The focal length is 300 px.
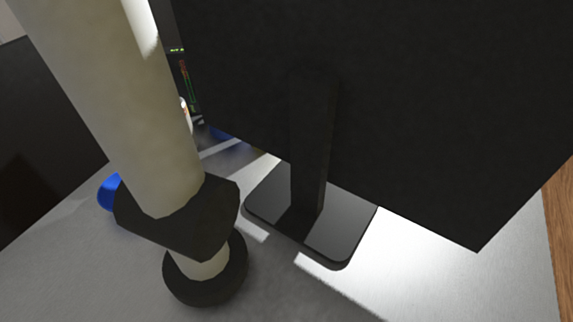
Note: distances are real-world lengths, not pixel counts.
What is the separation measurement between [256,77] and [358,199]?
292mm

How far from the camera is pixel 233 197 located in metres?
0.364

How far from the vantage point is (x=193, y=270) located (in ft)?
1.329

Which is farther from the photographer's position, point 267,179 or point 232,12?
point 267,179

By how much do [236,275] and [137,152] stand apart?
0.870 ft

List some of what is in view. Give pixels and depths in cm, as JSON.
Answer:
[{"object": "monitor", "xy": [387, 108], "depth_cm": 33.8}]

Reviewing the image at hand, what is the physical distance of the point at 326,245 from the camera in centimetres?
49.2

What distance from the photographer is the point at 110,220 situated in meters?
0.545

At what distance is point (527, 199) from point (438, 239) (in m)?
0.219

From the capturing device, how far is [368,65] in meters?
0.319

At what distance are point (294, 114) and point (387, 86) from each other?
124 mm

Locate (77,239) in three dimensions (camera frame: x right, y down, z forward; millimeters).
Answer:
(-366, 139, 519)

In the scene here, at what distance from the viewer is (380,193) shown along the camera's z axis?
0.433 m

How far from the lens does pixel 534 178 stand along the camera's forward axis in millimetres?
292

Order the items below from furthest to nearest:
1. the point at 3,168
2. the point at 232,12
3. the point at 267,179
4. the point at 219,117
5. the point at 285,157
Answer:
the point at 3,168
the point at 267,179
the point at 219,117
the point at 285,157
the point at 232,12

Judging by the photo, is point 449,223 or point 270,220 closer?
point 449,223

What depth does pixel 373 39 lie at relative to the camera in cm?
29.8

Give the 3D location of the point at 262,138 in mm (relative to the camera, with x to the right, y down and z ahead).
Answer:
(-42, -39, 518)
